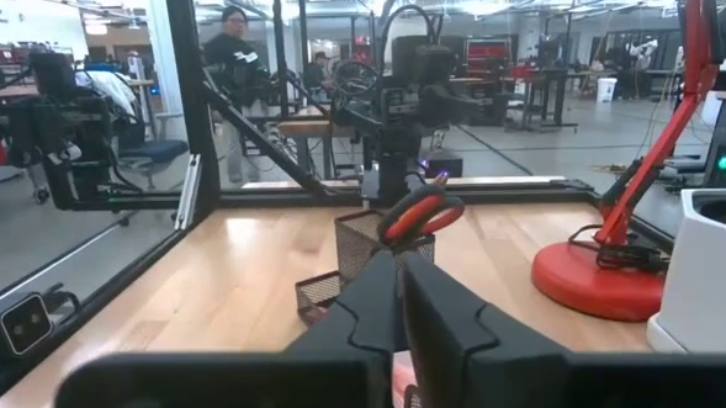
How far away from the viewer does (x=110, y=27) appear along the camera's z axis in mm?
3803

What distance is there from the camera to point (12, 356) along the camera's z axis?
14.01 inches

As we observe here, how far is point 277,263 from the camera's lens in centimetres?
54.5

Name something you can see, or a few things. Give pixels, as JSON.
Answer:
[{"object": "person", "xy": [234, 54]}]

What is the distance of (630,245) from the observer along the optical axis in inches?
17.17

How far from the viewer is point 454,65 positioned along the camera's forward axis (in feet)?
2.05

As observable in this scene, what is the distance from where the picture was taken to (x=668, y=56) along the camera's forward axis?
13.464 feet

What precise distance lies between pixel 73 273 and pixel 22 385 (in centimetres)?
227.8

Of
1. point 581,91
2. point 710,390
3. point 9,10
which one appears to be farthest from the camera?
point 581,91

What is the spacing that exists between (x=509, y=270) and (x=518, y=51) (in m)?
4.57

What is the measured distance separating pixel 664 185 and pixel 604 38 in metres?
1.88

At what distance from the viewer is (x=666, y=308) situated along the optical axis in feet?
1.12

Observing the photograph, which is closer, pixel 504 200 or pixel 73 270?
pixel 504 200

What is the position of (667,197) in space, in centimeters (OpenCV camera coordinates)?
(246.2, -5.0, 318.9)

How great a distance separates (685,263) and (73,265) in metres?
2.78

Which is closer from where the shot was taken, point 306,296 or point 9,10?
point 306,296

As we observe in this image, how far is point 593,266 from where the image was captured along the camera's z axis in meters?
0.46

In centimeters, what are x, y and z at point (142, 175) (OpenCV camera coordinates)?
(-163.7, -21.0, 296.5)
